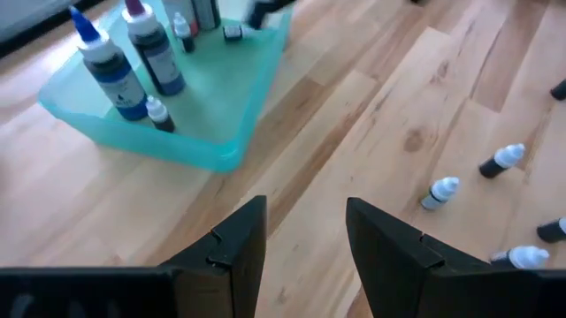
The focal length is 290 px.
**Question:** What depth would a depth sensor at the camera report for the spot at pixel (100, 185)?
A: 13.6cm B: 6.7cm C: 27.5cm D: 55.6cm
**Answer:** C

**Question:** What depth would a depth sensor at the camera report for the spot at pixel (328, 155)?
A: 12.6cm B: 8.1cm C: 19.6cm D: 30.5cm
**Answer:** D

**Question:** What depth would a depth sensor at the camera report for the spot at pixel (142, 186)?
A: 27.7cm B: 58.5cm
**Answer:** A

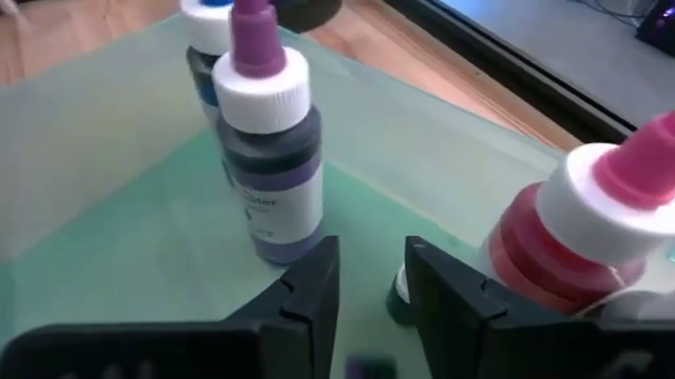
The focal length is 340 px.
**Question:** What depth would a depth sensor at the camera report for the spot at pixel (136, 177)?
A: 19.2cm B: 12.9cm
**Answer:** A

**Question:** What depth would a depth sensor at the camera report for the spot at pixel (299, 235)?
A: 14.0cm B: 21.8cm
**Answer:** A

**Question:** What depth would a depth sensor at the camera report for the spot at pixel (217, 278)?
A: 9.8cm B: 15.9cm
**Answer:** B

